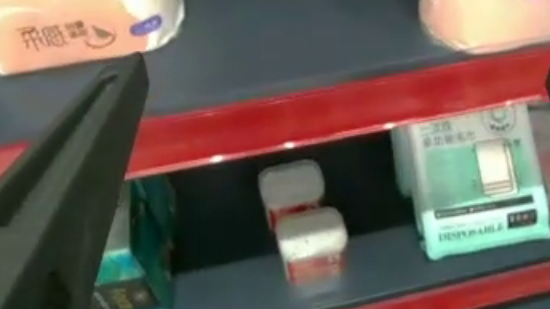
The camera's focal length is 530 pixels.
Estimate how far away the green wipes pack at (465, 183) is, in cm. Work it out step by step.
Real span: about 17.9 cm
Edge pixels: (411, 195), (539, 169)
Apparent span = sqrt((539 - 411)^2 + (195 - 169)^2) = 131 px
Distance from the camera = focal length * real span / apparent span = 530 * 17.9 / 131 = 72.4 cm
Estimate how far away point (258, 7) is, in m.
0.434
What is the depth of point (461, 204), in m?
0.695
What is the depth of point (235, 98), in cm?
36.2
